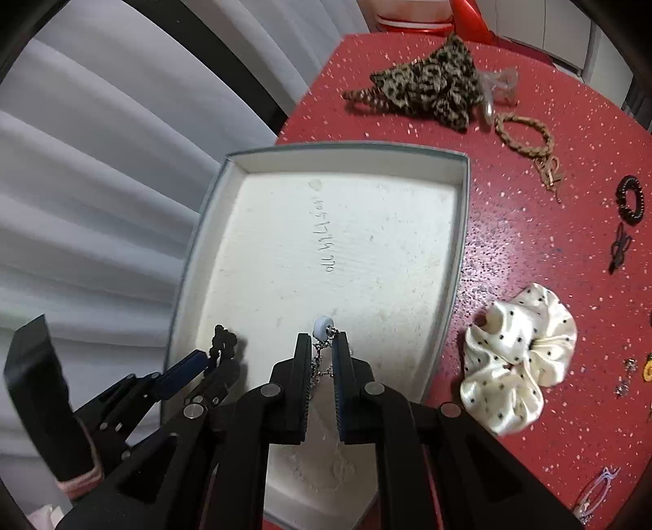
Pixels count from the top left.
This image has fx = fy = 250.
Q: What's the depth of the red speckled table at (530, 252) in this frame? Answer 'NOT_FOUND' if you can't see it.
A: I'd estimate 12.6 centimetres.
Q: Answer this for the image: the surface at (317, 203) closer to the camera than the surface at (238, 74)?
A: yes
Q: Does the gap between the lens and the surface at (528, 223) exceed 7 centimetres?
A: yes
Q: Tell which is farther away: the surface at (173, 238) or the leopard-print fabric bow. Answer 'NOT_FOUND' if you can't see it.
A: The farther one is the surface at (173, 238).
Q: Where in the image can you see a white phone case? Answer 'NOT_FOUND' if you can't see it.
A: NOT_FOUND
Q: How far does the cream polka-dot satin scrunchie lie from the point of view of this shot? Answer 'NOT_FOUND' if you can't see it.
A: It's about 9.1 centimetres away.
Q: How far is the surface at (419, 259) to the white round bead at (323, 328)? Answer 'NOT_FOUND' if you can't see it.
A: They're about 7.7 centimetres apart.
